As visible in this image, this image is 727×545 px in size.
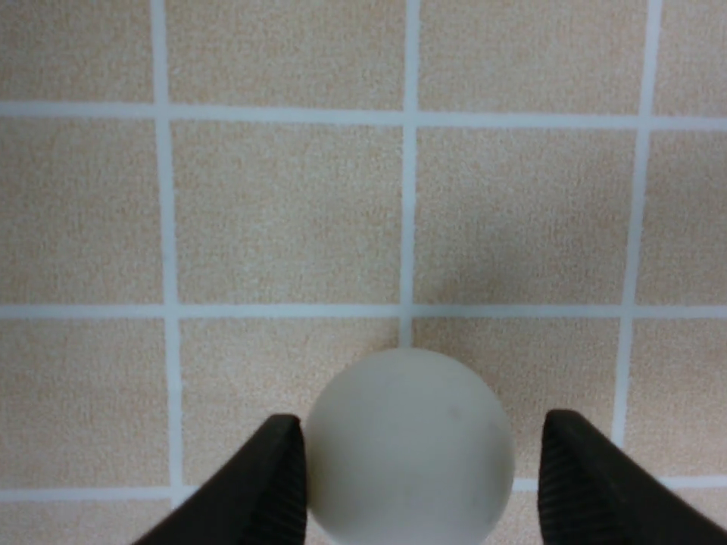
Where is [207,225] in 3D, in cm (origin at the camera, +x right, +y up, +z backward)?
(-3.0, 0.9, -13.6)

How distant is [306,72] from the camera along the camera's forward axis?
0.131m

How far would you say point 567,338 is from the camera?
14.2 centimetres

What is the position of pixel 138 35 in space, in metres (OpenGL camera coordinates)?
(-0.041, 0.043, -0.129)

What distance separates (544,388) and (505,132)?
54 mm

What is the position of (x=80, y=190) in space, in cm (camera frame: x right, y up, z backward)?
(-5.3, 1.5, -13.4)

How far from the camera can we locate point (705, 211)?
13.9 cm

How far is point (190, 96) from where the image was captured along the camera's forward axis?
132 millimetres

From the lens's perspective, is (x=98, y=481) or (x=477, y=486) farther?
(x=98, y=481)

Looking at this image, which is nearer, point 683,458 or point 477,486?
point 477,486

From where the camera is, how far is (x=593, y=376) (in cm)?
14.4

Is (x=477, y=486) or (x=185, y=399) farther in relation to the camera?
(x=185, y=399)

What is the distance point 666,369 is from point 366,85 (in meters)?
0.086

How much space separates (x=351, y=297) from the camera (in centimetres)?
13.9

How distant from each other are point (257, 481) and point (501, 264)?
0.070m

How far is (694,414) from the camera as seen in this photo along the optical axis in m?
0.146

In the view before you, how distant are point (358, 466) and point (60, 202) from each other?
7.6 centimetres

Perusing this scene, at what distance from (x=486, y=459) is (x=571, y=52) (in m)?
0.079

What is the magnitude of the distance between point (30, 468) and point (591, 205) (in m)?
0.125

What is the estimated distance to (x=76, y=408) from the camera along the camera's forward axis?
0.141 metres

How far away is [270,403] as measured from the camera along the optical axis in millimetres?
142
